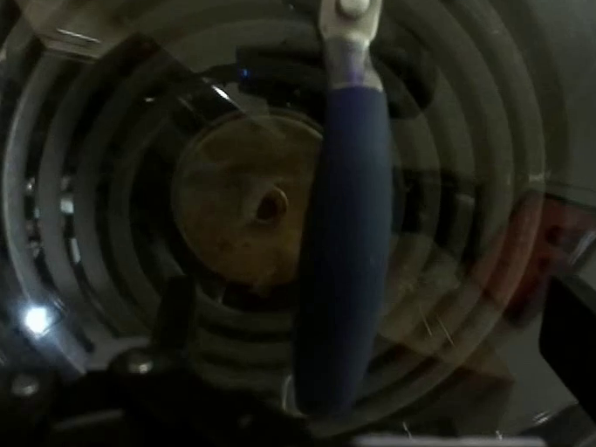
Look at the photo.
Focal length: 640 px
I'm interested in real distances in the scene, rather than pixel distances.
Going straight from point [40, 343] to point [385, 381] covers 131 millimeters.
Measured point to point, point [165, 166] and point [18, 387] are 119 millimeters apart.
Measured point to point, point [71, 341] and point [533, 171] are 175 millimeters apart.
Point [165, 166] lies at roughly 211 millimeters from the camera.
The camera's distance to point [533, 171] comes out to 230 millimeters.
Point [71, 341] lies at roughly 227 millimeters from the camera.
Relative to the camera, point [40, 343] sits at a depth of 227 millimeters.
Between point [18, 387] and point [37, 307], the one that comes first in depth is point [18, 387].
